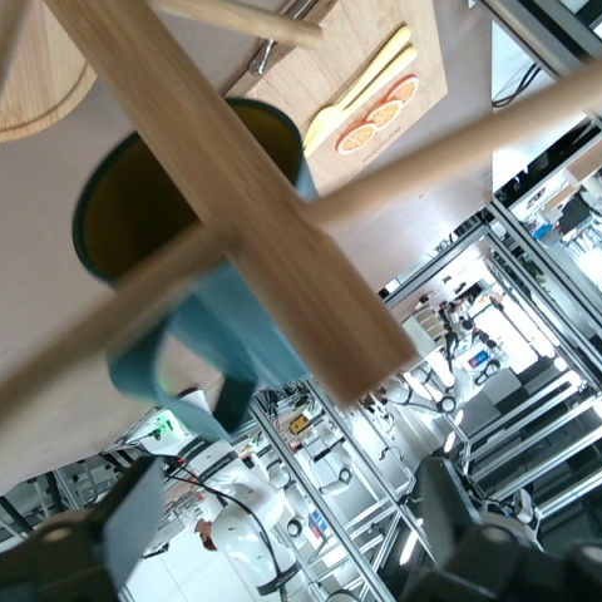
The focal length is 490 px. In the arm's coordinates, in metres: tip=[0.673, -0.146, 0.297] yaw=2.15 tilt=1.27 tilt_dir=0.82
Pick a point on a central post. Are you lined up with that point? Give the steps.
Central post: at (231, 190)
Spot straight below the gripper: (194, 349)
Error right in the picture ≈ 0.035 m
Error up in the picture ≈ 0.072 m
Picture right, in the arm's axes = (cos(yaw), sin(yaw)) = (cos(2.15), sin(2.15)) = (-0.547, 0.837)
Picture up, in the arm's axes = (-sin(yaw), cos(yaw)) = (-0.837, -0.547)
Move = error right × picture right + error up × picture up = 0.035 × (-0.547, 0.837) + 0.072 × (-0.837, -0.547) = (-0.079, -0.010) m
New position = tip + move = (0.673, -0.146) + (-0.079, -0.010) = (0.594, -0.156) m
Length of the move = √((-0.079)² + (-0.010)²) = 0.080 m
Lined up (within 0.02 m)? 0.080 ≥ 0.02, so no
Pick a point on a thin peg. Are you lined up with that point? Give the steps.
Thin peg: at (519, 119)
Spot straight below the gripper: (194, 349)
Error right in the picture ≈ 0.087 m
Error up in the picture ≈ 0.093 m
Picture right, in the arm's axes = (cos(yaw), sin(yaw)) = (cos(2.15), sin(2.15)) = (-0.547, 0.837)
Picture up, in the arm's axes = (-sin(yaw), cos(yaw)) = (-0.837, -0.547)
Move = error right × picture right + error up × picture up = 0.087 × (-0.547, 0.837) + 0.093 × (-0.837, -0.547) = (-0.125, 0.022) m
New position = tip + move = (0.673, -0.146) + (-0.125, 0.022) = (0.548, -0.124) m
Length of the move = √((-0.125)² + 0.022²) = 0.127 m
Lined up (within 0.02 m)? 0.127 ≥ 0.02, so no
